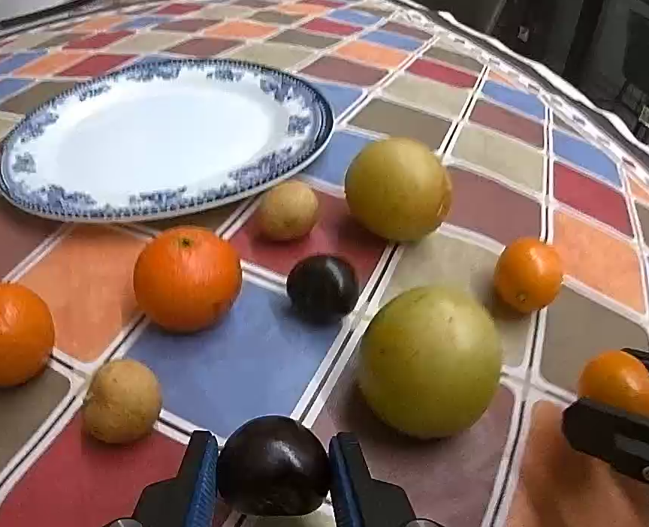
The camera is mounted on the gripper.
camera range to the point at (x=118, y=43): 0.439 m
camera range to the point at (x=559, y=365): 0.179 m
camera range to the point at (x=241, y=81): 0.331 m
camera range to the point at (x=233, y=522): 0.120 m
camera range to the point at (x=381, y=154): 0.199 m
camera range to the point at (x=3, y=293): 0.135 m
